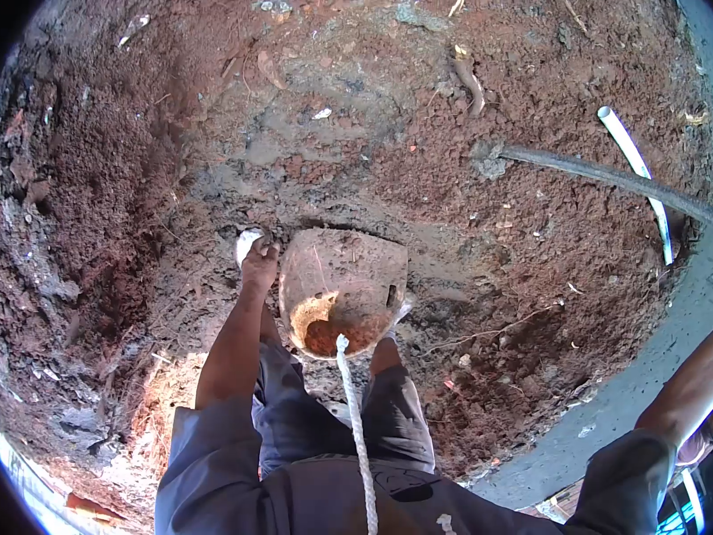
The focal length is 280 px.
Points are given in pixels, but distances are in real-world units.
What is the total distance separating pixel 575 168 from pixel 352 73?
40.8cm

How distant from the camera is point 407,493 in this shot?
0.178m

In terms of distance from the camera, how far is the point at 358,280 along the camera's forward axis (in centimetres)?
91.8

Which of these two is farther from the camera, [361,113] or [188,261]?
[188,261]

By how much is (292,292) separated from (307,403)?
0.368 m

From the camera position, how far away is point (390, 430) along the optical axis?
0.537 meters

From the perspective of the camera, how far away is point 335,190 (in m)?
0.690

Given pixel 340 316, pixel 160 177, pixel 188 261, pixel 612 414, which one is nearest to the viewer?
pixel 160 177

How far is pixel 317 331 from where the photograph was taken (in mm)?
909

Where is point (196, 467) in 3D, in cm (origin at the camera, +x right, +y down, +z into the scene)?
(-13.1, 15.8, 14.8)

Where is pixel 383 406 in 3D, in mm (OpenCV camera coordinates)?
(61, 344, 616)

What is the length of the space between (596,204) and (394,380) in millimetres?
667

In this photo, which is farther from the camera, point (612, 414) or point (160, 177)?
point (612, 414)

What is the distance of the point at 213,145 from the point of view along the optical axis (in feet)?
1.462

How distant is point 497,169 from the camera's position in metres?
0.428

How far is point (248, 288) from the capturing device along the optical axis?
0.447 m

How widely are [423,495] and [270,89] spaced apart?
23.25 inches

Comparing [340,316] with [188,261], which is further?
[340,316]

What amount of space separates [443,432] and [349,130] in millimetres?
922

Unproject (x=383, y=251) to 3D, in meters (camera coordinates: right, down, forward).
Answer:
(0.083, -0.049, 0.852)

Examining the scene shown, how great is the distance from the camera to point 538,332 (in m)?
0.587

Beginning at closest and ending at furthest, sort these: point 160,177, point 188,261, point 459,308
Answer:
point 160,177
point 188,261
point 459,308

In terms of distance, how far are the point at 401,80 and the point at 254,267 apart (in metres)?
0.426
